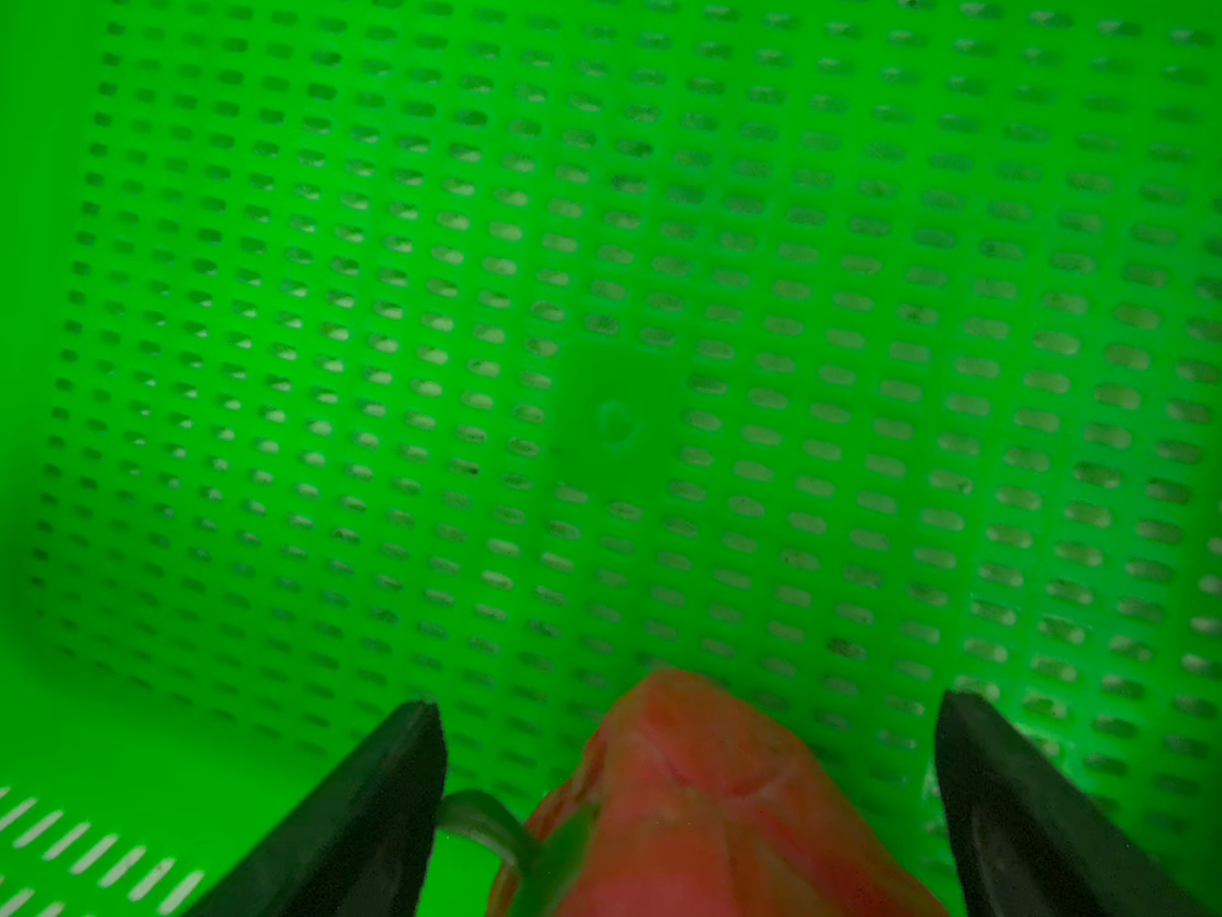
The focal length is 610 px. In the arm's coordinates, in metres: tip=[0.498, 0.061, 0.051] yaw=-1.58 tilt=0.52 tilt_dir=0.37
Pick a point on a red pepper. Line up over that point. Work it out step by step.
Red pepper: pixel (703, 834)
Spot straight below the gripper: (676, 726)
Offset right in the image ≈ 0.007 m
Offset up in the image ≈ -0.003 m
Image right, in the arm's axes = (cos(yaw), sin(yaw)) = (cos(-1.58), sin(-1.58)) = (-0.009, -1.000)
Image up, in the arm's axes = (-sin(yaw), cos(yaw)) = (1.000, -0.009)
Move = offset right · image right + offset up · image up = 0.007 · (-0.009, -1.000) + (-0.003) · (1.000, -0.009) = (-0.003, -0.007) m
Goal = tip + move = (0.498, 0.061) + (-0.003, -0.007) = (0.495, 0.054) m
Length of the move = √((-0.003)² + (-0.007)²) = 0.008 m
Lined up before moving (within 0.02 m)? 0.008 < 0.02, so yes
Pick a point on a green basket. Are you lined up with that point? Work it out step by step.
Green basket: pixel (502, 275)
Spot straight below the gripper: (676, 726)
Offset right in the image ≈ -0.043 m
Offset up in the image ≈ 0.071 m
Image right, in the arm's axes = (cos(yaw), sin(yaw)) = (cos(-1.58), sin(-1.58)) = (-0.009, -1.000)
Image up, in the arm's axes = (-sin(yaw), cos(yaw)) = (1.000, -0.009)
Move = offset right · image right + offset up · image up = -0.043 · (-0.009, -1.000) + 0.071 · (1.000, -0.009) = (0.071, 0.042) m
Goal = tip + move = (0.498, 0.061) + (0.071, 0.042) = (0.569, 0.103) m
Length of the move = √(0.071² + 0.042²) = 0.082 m
Lined up (within 0.02 m)? 0.082 ≥ 0.02, so no
